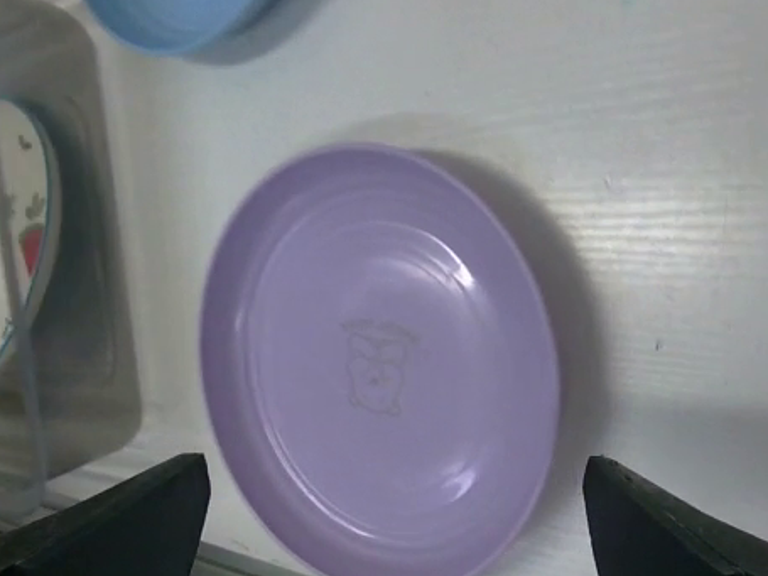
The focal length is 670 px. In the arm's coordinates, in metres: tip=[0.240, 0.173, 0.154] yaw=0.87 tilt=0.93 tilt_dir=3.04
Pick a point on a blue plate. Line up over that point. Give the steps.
Blue plate: pixel (169, 21)
Spot straight below the gripper: (612, 398)
Offset right in the picture ≈ -0.235 m
Offset up in the picture ≈ 0.180 m
Picture right, in the arm's axes = (cos(yaw), sin(yaw)) = (cos(0.87), sin(0.87)) = (0.645, 0.764)
Picture up, in the arm's axes = (-sin(yaw), cos(yaw)) = (-0.764, 0.645)
Move = offset right × picture right + offset up × picture up = -0.235 × (0.645, 0.764) + 0.180 × (-0.764, 0.645) = (-0.289, -0.063) m
Target = tip + move = (0.240, 0.173) + (-0.289, -0.063) = (-0.049, 0.110) m
Distance to move = √((-0.289)² + (-0.063)²) = 0.296 m
Lined up already (within 0.02 m)? 0.296 ≥ 0.02, so no
